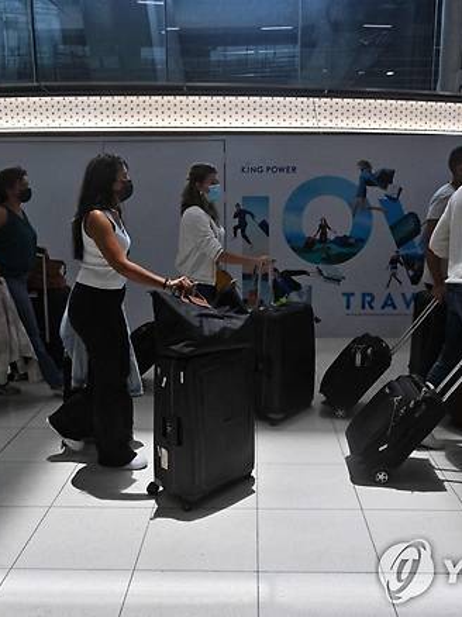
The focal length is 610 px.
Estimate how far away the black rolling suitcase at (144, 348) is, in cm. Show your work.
Endpoints: (142, 324), (144, 375)
Actual size ≈ 36.8 cm
Size in the image = √((144 − 142)² + (375 − 324)²) = 51 px
Distance = focal length × actual size ÷ size in the image = 610 × 36.8 ÷ 51 = 440.2 cm
